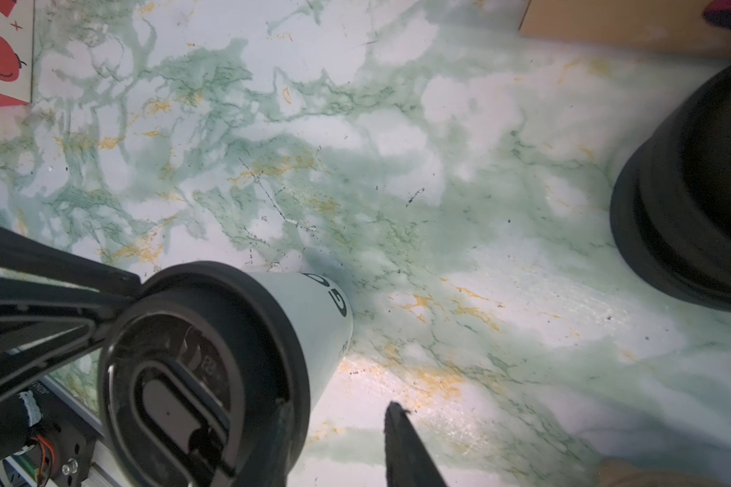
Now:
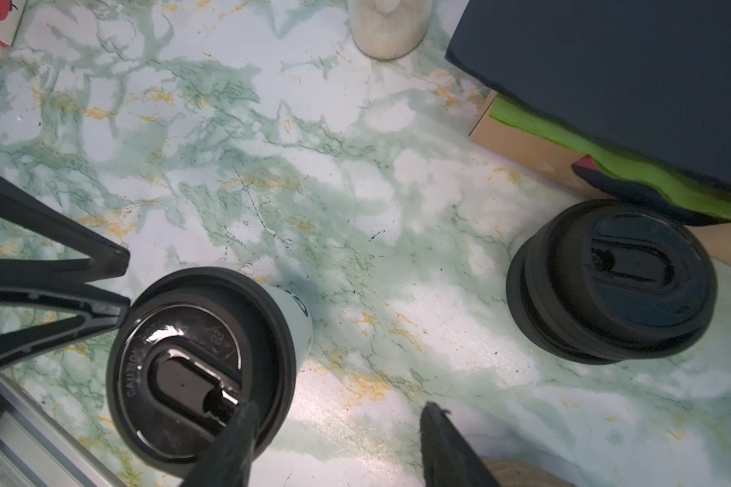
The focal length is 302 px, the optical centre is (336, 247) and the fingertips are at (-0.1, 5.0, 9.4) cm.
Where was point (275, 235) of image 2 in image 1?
[297, 225]
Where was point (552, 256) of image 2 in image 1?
[692, 159]
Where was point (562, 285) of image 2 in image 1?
[714, 198]
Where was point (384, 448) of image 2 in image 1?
[470, 454]
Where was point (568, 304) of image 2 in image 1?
[728, 225]
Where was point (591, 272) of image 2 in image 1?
out of view
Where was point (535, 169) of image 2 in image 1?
[633, 44]
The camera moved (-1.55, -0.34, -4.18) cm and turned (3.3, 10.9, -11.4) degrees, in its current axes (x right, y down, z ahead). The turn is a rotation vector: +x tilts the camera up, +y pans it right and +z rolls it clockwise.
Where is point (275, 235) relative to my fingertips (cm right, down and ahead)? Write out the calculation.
Same point in image 1: (297, 225)
Lens distortion: small
With the camera's turn undone = (297, 225) rotated by (-3.3, -10.9, 11.4) degrees = (241, 228)
Disparity in x = 241 - 275 = -34 px
Pixels from centre = 241 - 336 = -95 px
Depth = (focal length * move right - pixels from centre * move ahead) / disparity = (302 * (-1.55) - (-95) * (-4.18)) / (-34) = (-468.1 - 397.1) / (-34) = -865.2 / (-34) = 25.4 cm
Right of the camera = (x - centre x) * depth / focal length = (275 - 336) * 25.4 / 302 = -5.1 cm
Down from the camera = (y - centre y) * depth / focal length = (235 - 247) * 25.4 / 302 = -1.0 cm
From the fingertips = (right, down, depth) - fingertips = (-5.1, -1.0, 25.4) - (-0.1, 5.0, 9.4) = (-5.0, -6.0, 16.0) cm
Would the fingertips close on that exact spot? no
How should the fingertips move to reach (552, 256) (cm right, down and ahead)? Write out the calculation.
Same point in image 1: (692, 159)
Lens distortion: small
With the camera's turn undone = (692, 159) rotated by (-3.3, -10.9, 11.4) degrees = (583, 245)
Disparity in x = 583 - 552 = 31 px
Pixels from centre = 583 - 336 = 247 px
Depth = (focal length * move right - pixels from centre * move ahead) / disparity = (302 * (-1.55) - 247 * (-4.18)) / 31 = (-468.1 - (-1032.46)) / 31 = 564.36 / 31 = 18.2 cm
Right of the camera = (x - centre x) * depth / focal length = (552 - 336) * 18.2 / 302 = 13.0 cm
Down from the camera = (y - centre y) * depth / focal length = (256 - 247) * 18.2 / 302 = 0.5 cm
From the fingertips = (right, down, depth) - fingertips = (13.0, 0.5, 18.2) - (-0.1, 5.0, 9.4) = (13.1, -4.5, 8.8) cm
Would the fingertips close on that exact spot? no
